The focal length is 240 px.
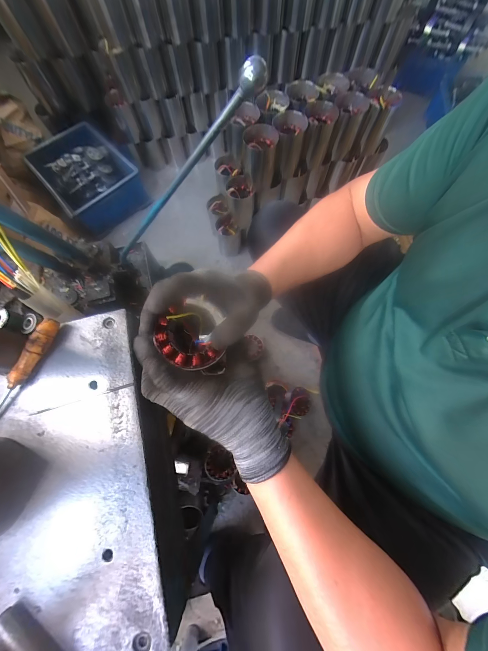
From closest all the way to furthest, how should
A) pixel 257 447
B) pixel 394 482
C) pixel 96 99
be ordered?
pixel 257 447, pixel 394 482, pixel 96 99

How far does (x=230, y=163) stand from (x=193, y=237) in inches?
12.73

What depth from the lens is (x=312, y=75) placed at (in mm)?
887

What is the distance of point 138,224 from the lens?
0.991m

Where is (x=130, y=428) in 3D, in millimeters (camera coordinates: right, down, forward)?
(-169, 154, 366)

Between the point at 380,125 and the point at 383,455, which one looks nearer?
the point at 383,455

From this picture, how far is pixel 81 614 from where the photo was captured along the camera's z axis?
300 millimetres

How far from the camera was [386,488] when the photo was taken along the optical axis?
12.85 inches

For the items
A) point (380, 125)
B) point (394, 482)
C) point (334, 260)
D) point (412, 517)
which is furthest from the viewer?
point (380, 125)

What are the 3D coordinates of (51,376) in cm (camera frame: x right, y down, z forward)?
(-30.7, 8.1, 38.9)

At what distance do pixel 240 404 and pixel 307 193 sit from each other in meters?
0.828

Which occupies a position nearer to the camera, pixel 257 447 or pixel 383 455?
pixel 257 447

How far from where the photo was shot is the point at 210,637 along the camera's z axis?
0.613 metres

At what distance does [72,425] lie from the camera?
14.44 inches

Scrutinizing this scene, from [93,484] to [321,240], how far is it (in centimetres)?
48.0

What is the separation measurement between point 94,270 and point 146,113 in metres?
0.710

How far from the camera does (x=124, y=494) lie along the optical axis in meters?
0.339

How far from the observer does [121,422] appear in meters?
0.369

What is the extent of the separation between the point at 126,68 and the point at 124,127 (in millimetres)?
178

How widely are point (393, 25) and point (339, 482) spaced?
1.337m

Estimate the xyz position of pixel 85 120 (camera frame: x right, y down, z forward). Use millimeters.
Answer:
(-646, -835, 995)

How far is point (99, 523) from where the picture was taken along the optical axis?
1.080 feet

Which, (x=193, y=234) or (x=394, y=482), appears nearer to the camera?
(x=394, y=482)
